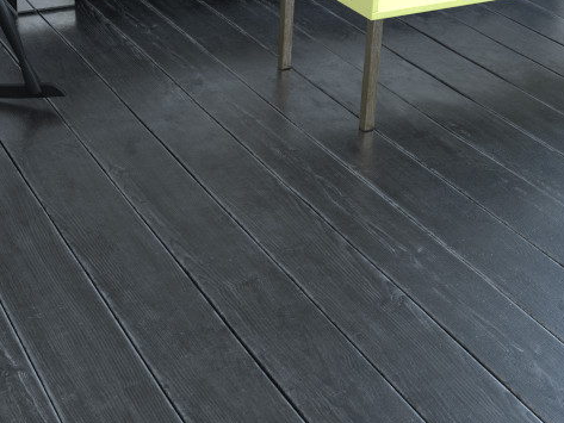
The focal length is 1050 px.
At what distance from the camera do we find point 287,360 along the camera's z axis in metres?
1.88

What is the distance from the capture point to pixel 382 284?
82.1 inches

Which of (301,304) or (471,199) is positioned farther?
(471,199)

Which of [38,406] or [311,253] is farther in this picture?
[311,253]

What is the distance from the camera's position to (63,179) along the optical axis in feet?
7.80

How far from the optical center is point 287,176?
243 cm

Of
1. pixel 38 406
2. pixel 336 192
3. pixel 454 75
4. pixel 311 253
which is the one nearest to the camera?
pixel 38 406

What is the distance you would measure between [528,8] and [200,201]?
5.57 ft

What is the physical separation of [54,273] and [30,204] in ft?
0.88

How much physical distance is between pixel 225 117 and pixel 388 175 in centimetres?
48

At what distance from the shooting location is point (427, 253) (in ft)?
7.18

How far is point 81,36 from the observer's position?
3110 mm

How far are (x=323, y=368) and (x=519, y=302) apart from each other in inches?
17.3

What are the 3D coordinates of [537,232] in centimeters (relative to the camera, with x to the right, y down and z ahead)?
(55, 4, 227)

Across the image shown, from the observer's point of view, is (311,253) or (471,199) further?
(471,199)

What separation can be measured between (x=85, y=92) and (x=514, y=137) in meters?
1.13

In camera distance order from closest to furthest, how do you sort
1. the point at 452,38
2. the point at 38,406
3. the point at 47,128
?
the point at 38,406
the point at 47,128
the point at 452,38

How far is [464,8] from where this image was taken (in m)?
3.48

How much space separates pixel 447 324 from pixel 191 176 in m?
0.73

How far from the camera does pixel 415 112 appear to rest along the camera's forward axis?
2.76 meters

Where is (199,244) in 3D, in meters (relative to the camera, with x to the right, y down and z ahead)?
(-0.17, 0.07, 2.17)

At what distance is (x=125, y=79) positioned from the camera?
286cm

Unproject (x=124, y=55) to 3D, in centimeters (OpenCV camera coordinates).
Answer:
(-45, -45, 300)
